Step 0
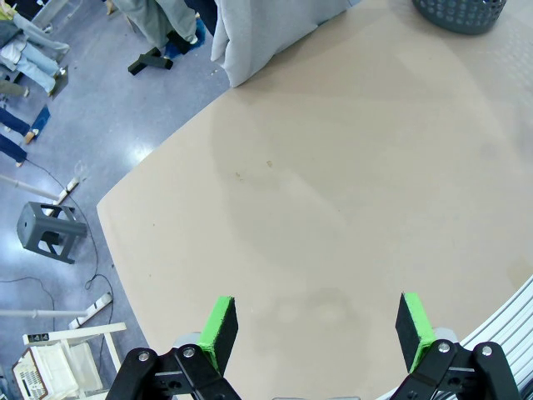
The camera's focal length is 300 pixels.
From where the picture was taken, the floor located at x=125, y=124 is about 1.87 m away.
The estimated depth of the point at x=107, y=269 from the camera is 1.67 m.
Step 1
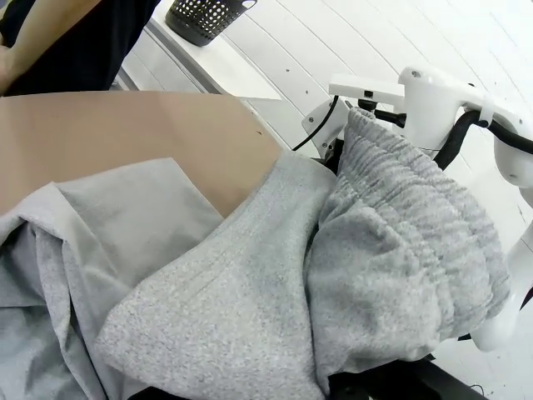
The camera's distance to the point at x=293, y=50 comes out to 1.68 m.
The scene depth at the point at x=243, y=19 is 1.68 m.
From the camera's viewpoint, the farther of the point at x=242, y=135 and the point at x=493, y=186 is the point at x=493, y=186.
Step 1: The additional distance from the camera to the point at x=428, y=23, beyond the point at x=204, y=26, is 0.60 m.
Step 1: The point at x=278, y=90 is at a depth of 1.77 m.
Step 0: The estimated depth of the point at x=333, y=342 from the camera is 0.40 m.
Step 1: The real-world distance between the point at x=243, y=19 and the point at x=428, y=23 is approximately 1.18 m.
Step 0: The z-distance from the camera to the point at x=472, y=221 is 0.37 m.
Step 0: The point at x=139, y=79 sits 1.94 m from the camera.
